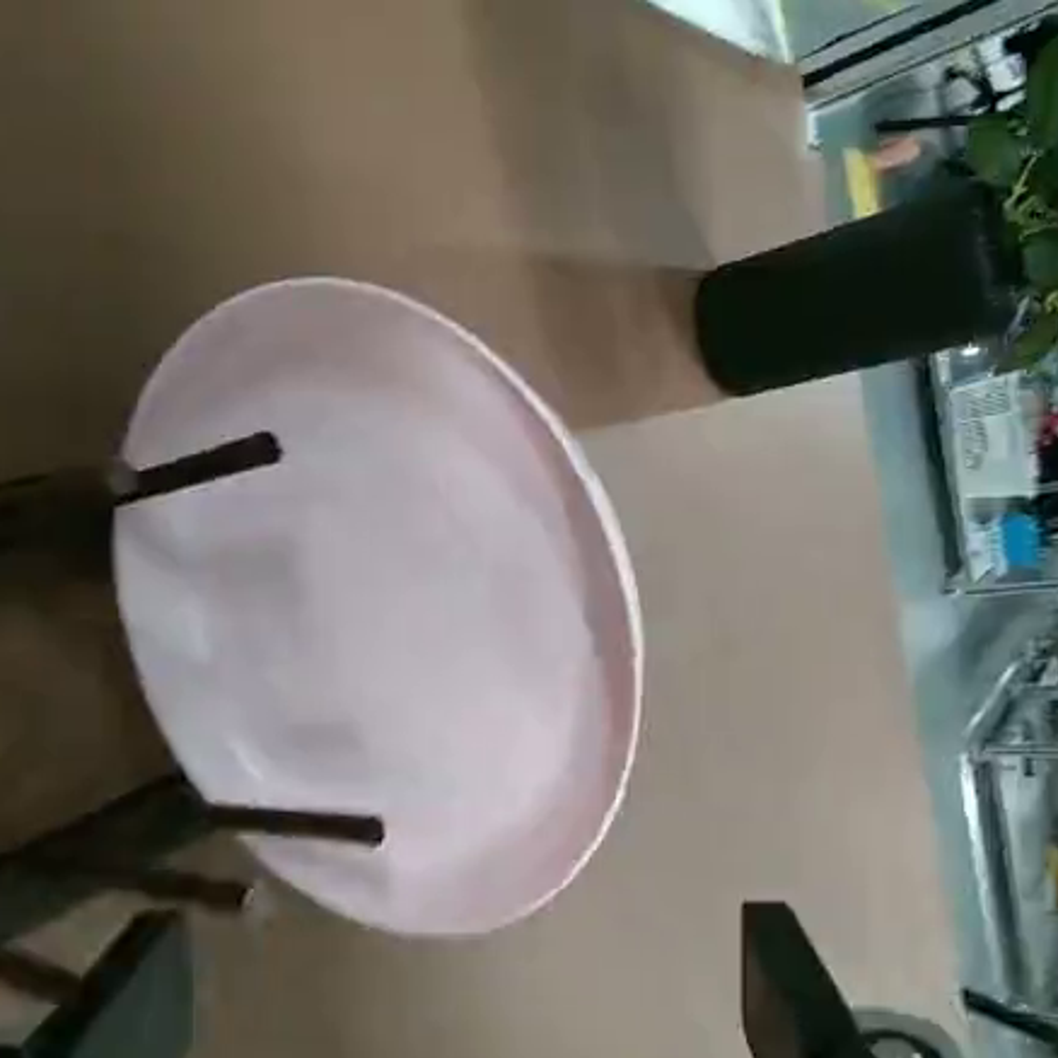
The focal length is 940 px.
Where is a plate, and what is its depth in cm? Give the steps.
Pixel: (387, 621)
Endpoints: (229, 303), (532, 908)
Apparent span = √((532 - 229)² + (908 - 303)²) = 677 px
Real span ≈ 17.7 cm
Distance from the camera = focal length × real span / apparent span = 940 × 17.7 / 677 = 24.6 cm
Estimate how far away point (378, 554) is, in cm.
26.1
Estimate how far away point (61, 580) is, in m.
0.304
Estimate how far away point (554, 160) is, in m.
0.538
